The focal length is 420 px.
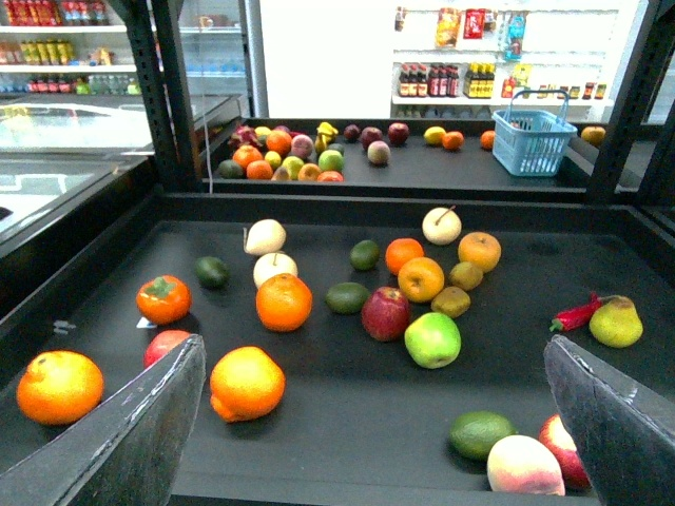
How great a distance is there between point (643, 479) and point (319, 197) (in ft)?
3.258

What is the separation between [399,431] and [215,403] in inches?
9.66

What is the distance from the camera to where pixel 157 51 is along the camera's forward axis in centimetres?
93.3

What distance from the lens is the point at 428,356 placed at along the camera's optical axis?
622 millimetres

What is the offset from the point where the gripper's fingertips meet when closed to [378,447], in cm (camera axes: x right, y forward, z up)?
(4.5, 43.9, -22.2)

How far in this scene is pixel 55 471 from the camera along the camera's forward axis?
61 millimetres

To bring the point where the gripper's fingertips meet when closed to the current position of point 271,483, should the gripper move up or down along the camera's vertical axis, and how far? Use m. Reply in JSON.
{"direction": "down", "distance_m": 0.212}

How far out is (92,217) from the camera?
862 mm

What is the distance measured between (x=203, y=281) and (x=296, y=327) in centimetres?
23.4

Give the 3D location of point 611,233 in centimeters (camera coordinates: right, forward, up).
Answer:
(68.1, 103.5, 6.1)

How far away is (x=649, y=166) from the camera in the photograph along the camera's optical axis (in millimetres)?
1041

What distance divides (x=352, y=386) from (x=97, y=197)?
66.5 centimetres

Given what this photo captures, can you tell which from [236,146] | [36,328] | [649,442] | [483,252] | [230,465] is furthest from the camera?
[236,146]

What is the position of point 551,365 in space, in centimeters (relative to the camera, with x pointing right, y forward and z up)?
(5.1, 10.0, -2.6)

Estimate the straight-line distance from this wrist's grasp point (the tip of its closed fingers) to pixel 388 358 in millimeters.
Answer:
592

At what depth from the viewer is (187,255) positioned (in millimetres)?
943

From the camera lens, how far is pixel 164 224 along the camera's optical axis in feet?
3.510

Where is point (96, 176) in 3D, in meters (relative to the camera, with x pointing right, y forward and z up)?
(-0.543, 0.939, 0.184)

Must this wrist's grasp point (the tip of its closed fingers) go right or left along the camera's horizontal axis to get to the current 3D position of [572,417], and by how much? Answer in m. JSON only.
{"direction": "right", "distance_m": 0.044}

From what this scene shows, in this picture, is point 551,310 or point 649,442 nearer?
point 649,442

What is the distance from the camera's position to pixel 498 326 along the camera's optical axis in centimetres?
73.8

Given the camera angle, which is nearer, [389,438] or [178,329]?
[389,438]

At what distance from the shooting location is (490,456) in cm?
47.3

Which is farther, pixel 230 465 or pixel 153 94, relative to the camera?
pixel 153 94

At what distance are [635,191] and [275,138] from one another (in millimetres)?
1144

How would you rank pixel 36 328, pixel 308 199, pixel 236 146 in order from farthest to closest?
pixel 236 146, pixel 308 199, pixel 36 328

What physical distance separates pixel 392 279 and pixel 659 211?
2.304 feet
